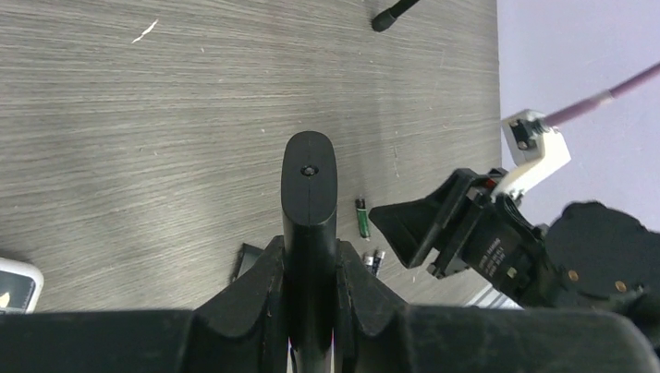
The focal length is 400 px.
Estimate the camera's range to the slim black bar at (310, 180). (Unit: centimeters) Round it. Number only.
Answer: 10
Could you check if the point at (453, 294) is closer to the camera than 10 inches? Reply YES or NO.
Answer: NO
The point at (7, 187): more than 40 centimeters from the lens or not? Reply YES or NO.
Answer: NO
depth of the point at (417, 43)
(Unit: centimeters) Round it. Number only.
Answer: 53
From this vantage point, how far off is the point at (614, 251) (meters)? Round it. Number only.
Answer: 0.23
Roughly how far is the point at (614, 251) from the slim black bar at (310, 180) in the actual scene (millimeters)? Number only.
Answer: 211
